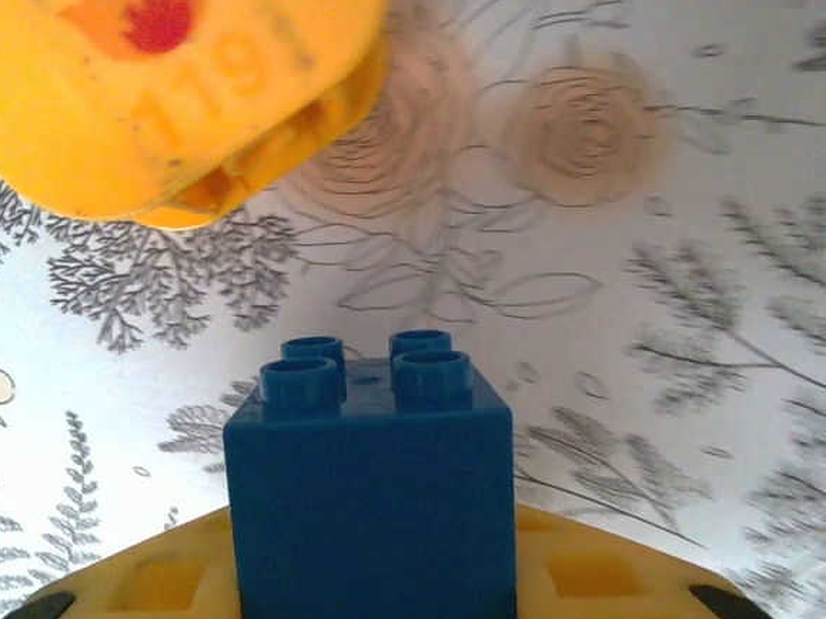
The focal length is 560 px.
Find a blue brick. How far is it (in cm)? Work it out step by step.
Position in the image: (374, 502)
Edge pixels: (231, 509), (512, 503)
Size in the image = sqrt((512 - 231)**2 + (509 - 503)**2) = 281 px
Real size ~ 3.2 cm
Distance from the camera = focal length * real size / size in the image = 560 * 3.2 / 281 = 6.4 cm
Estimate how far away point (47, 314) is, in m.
0.110
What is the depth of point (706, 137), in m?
0.105
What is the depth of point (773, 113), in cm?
10.4
